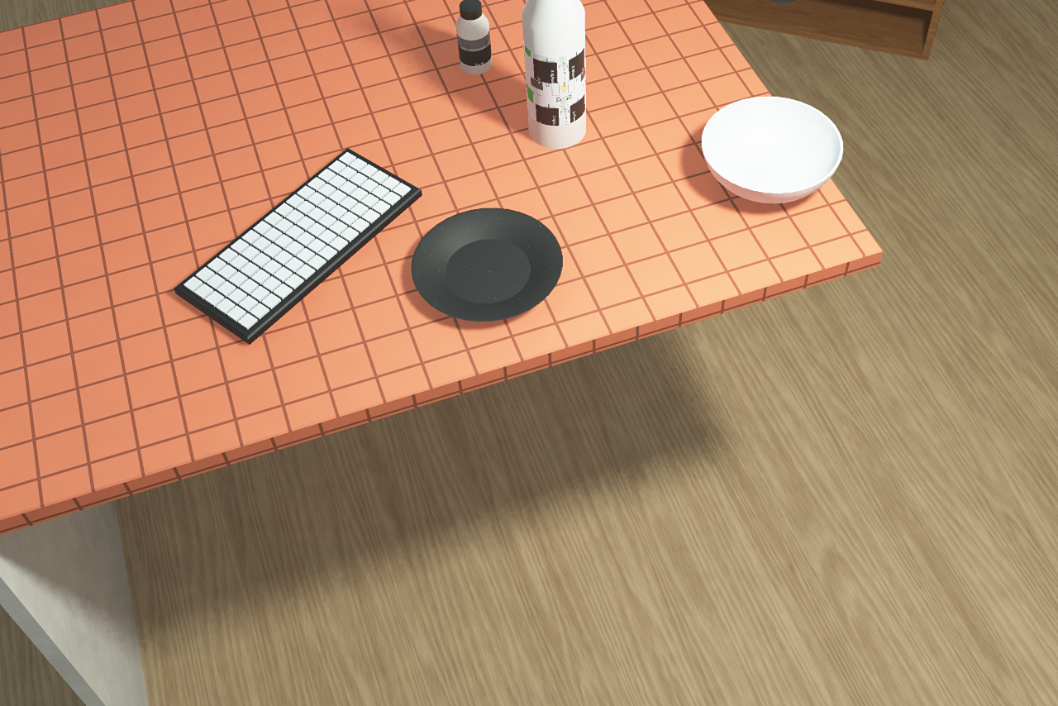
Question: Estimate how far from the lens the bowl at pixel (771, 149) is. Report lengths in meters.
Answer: Around 1.6 m

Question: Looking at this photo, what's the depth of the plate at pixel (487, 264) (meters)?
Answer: Around 1.5 m

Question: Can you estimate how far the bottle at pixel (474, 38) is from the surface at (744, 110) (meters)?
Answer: Around 0.4 m

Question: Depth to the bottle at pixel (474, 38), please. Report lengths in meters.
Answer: Around 1.7 m

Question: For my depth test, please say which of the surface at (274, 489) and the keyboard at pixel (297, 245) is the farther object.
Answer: The surface at (274, 489)

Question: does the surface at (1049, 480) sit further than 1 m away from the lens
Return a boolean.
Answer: True

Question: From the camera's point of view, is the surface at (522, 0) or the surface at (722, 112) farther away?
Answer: The surface at (522, 0)

